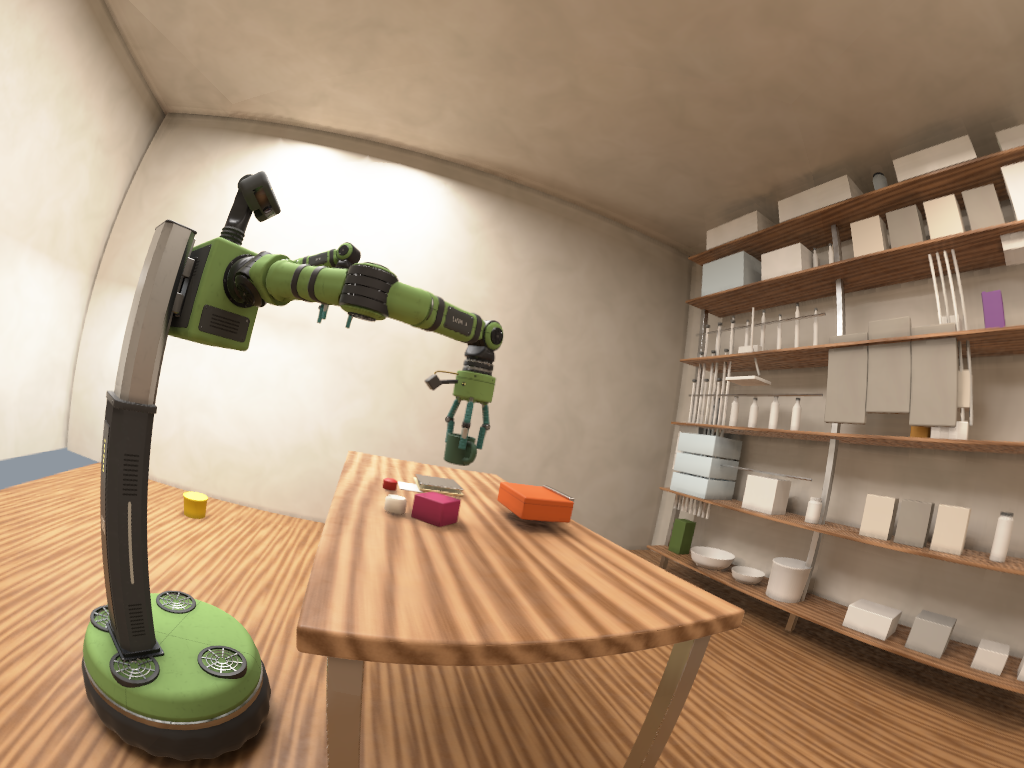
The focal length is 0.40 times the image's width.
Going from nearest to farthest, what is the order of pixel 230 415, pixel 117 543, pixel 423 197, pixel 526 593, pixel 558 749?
pixel 526 593 → pixel 117 543 → pixel 558 749 → pixel 230 415 → pixel 423 197

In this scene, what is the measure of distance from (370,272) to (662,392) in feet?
11.534

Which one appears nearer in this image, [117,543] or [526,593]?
[526,593]

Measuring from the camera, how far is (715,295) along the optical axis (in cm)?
284.3

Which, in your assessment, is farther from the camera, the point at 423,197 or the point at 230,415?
the point at 423,197

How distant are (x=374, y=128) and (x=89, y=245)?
2527 millimetres

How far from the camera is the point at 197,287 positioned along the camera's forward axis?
2.254 feet

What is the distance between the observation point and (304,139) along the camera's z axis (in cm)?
266.0

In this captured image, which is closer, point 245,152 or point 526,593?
point 526,593

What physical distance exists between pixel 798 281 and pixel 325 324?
3268mm

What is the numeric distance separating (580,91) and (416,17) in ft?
3.500

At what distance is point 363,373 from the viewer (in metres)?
2.836

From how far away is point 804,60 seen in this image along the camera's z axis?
4.138 feet

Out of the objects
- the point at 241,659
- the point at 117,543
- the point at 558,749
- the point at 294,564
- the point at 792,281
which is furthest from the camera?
the point at 792,281

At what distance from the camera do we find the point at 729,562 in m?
2.379

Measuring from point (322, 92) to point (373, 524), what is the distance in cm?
301.8

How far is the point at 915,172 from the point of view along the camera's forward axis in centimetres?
125.9

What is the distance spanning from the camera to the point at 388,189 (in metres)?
2.905

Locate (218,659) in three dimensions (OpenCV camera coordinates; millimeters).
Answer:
(-754, 707, 705)

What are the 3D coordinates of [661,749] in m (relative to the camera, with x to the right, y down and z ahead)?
(0.257, 0.629, 0.482)

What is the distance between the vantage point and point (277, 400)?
2.616 m

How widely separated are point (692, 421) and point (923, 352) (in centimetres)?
185.4

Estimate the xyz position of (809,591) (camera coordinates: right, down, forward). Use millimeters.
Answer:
(1891, 1319, 1921)
